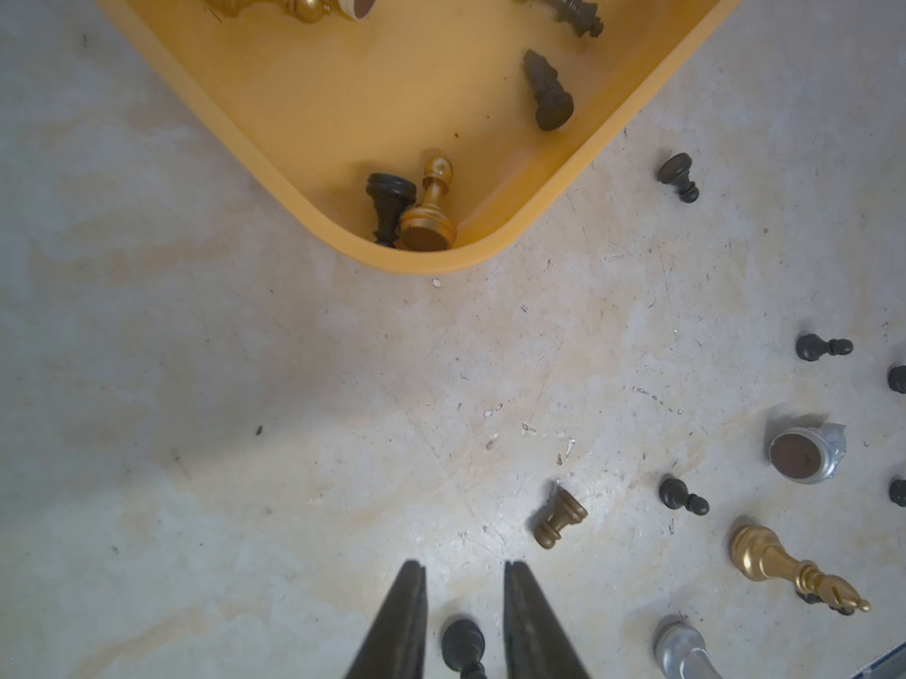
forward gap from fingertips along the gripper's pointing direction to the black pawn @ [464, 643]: 1.5 in.
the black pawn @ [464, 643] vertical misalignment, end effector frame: 4.1 in down.
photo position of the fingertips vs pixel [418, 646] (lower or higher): Higher.
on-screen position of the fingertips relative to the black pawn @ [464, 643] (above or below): Above.
